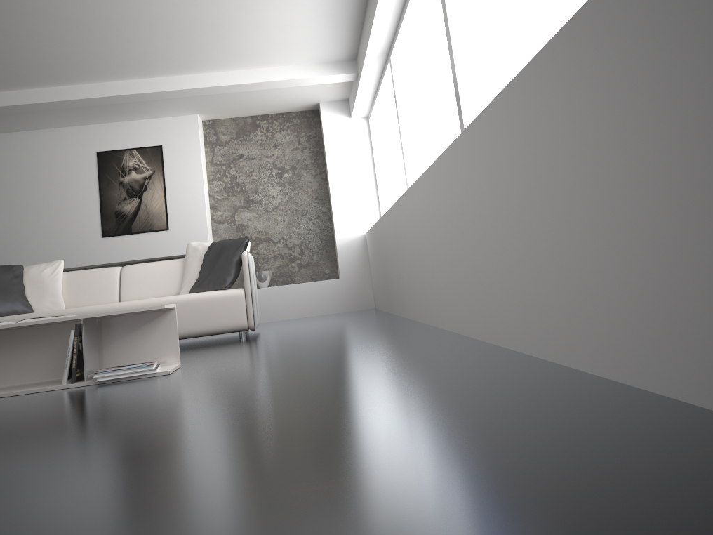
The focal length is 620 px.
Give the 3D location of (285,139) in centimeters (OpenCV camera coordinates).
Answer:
(-87, -157, 749)

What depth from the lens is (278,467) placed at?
1.14 meters

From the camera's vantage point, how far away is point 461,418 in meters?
1.33

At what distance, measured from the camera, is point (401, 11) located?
4.43 metres

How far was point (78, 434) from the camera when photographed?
170 centimetres

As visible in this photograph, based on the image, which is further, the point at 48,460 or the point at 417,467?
the point at 48,460

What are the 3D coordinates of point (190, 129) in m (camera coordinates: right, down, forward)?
(-1.95, -1.62, 7.13)

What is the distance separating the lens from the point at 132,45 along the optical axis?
5.01m

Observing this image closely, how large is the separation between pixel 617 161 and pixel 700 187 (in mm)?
281

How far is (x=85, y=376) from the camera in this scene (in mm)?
2892

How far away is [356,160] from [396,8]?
2.98 m

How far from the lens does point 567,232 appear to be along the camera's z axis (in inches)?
64.9

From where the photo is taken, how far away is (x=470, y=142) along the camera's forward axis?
2.43 meters

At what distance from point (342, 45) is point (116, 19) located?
200 cm

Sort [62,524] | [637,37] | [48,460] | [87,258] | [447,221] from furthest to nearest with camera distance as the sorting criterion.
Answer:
[87,258], [447,221], [48,460], [637,37], [62,524]

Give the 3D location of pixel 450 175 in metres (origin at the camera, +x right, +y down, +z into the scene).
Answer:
(0.44, -0.42, 2.82)

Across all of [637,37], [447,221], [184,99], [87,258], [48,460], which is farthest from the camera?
[87,258]

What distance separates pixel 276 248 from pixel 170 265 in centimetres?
221

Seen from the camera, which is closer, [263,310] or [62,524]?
[62,524]

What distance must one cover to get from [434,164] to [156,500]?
7.83 feet

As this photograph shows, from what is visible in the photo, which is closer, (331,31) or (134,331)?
(134,331)

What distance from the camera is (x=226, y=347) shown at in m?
4.14

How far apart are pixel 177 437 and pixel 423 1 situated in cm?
361
